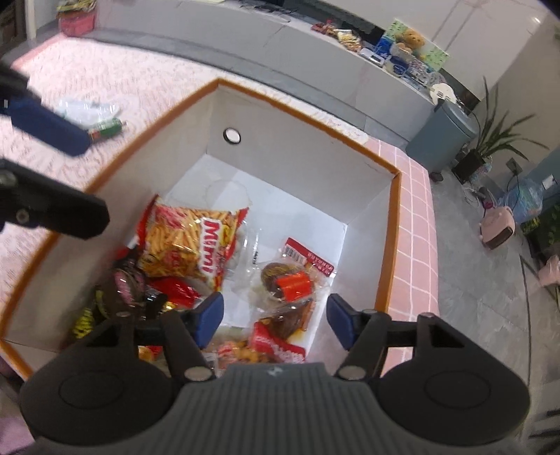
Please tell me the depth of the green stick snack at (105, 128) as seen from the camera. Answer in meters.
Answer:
0.267 m
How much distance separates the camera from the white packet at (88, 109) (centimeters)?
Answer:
28.5 cm
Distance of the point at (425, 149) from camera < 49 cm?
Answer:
no
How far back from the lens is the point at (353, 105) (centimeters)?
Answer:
125.7 cm
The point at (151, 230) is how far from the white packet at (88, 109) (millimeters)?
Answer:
278 mm
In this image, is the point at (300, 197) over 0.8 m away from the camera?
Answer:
no
